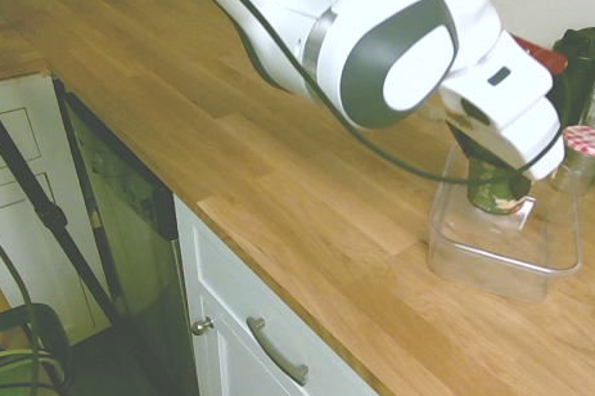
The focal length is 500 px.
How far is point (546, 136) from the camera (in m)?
0.44
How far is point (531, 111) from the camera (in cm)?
43.1
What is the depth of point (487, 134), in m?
0.49
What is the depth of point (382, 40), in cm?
34.7
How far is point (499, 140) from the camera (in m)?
0.48
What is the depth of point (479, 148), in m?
0.62
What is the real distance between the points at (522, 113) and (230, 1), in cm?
25.4
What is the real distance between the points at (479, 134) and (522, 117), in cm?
8.3
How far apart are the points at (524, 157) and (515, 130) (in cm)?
3.0
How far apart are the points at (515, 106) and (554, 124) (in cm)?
4.8
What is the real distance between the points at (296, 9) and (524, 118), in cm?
21.2
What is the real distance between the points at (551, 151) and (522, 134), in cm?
4.1
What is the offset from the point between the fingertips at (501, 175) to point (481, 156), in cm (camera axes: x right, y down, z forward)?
-2.1, -2.5, 1.6
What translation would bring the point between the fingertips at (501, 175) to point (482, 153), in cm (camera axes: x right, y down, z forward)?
-1.9, -2.8, 1.4
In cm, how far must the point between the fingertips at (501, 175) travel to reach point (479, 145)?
4.5
